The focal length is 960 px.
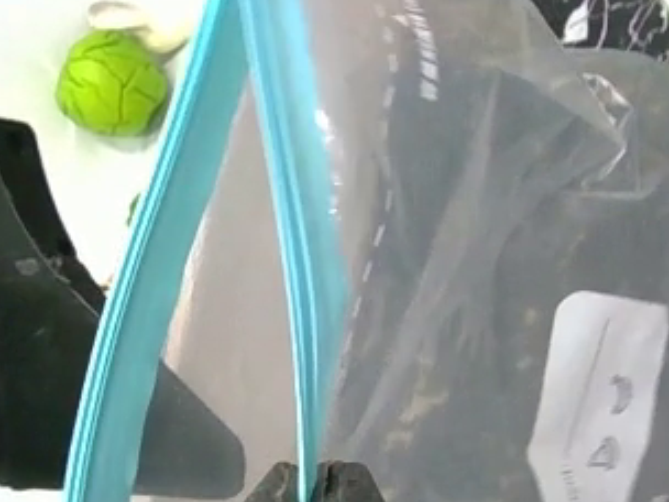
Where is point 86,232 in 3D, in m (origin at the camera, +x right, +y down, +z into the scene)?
(-0.171, -0.011, 0.674)

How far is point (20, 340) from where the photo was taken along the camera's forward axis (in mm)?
250

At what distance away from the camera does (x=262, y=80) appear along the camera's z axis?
0.512 feet

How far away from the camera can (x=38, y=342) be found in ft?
0.816

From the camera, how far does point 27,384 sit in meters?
0.251

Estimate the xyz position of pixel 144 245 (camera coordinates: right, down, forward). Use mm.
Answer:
(-32, -1, 165)

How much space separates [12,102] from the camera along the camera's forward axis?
0.663 metres

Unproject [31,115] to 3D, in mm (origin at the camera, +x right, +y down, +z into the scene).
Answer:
(-205, -90, 672)

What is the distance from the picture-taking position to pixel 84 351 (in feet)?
0.797

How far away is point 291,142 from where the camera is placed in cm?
15.8

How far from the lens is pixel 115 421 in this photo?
0.542 ft

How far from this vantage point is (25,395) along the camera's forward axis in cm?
25.1
